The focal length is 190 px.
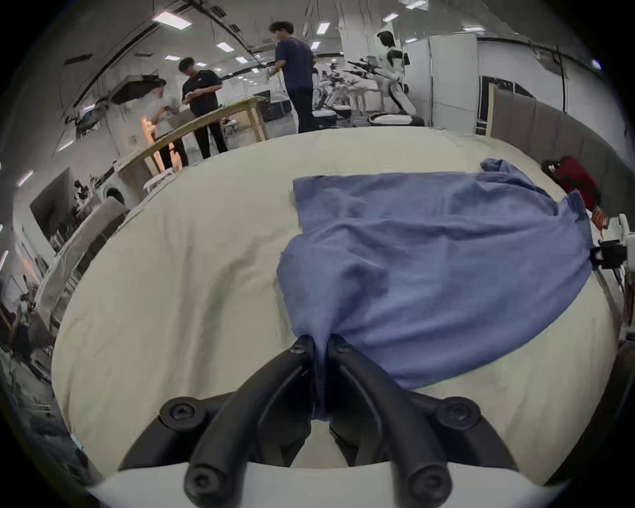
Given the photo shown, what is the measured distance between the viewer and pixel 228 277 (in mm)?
191

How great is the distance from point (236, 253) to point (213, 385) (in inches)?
5.93

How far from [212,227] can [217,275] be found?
117mm

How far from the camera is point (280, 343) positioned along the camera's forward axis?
5.36 inches

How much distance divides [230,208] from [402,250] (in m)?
0.288

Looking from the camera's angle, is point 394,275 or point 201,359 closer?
point 201,359

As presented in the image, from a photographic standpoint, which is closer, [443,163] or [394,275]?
[394,275]

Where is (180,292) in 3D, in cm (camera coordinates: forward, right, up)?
(18.6, -16.6, -4.6)

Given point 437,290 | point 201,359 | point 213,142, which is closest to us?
point 201,359

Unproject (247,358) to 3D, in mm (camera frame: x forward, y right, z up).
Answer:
(129, -56, -83)

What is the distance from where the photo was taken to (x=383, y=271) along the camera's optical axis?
0.186 meters

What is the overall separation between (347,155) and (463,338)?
1.437ft

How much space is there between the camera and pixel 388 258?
0.662 feet

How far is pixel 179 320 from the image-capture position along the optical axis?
6.24 inches

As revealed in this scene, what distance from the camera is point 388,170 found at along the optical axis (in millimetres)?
331

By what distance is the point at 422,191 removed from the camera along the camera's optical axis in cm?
26.9

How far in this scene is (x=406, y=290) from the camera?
0.552 feet

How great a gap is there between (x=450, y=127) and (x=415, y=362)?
332.7 cm

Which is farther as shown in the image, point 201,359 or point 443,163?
point 443,163

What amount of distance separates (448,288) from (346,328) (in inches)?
4.41

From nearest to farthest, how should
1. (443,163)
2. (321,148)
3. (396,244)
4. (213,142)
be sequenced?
(396,244)
(443,163)
(321,148)
(213,142)

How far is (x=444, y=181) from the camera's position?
26.2 centimetres

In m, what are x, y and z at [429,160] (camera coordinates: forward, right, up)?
(0.366, 0.270, 0.227)
